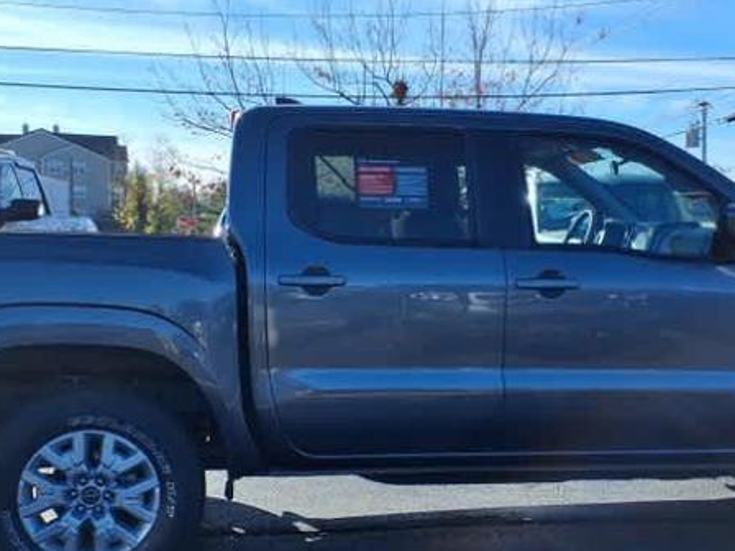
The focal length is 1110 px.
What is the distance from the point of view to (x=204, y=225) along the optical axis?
20036mm

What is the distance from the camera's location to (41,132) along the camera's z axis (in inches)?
2750

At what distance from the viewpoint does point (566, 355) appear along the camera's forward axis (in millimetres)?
4765

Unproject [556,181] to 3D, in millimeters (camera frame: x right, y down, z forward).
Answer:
(850, -421, 4966)

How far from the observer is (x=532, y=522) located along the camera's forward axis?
228 inches

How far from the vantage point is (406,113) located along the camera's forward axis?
4972 millimetres

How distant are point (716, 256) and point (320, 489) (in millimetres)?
2891

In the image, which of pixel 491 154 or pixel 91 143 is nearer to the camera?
pixel 491 154

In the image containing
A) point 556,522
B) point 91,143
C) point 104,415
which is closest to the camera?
point 104,415

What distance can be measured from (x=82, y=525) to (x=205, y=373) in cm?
80

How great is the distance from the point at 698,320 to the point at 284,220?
185 centimetres

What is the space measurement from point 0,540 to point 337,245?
71.3 inches

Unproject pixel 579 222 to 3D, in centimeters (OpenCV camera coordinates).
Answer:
(95, -24, 496)

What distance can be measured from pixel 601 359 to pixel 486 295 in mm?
587

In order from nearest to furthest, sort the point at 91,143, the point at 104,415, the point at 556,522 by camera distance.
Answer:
the point at 104,415
the point at 556,522
the point at 91,143

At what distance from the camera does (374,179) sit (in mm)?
4877

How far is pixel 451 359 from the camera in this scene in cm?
471

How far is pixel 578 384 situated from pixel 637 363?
0.94ft

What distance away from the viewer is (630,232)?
495 centimetres

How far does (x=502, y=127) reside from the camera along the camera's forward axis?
16.3 ft

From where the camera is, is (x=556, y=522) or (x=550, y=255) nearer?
(x=550, y=255)

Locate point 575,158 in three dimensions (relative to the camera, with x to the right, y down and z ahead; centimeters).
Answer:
(93, -53, 499)
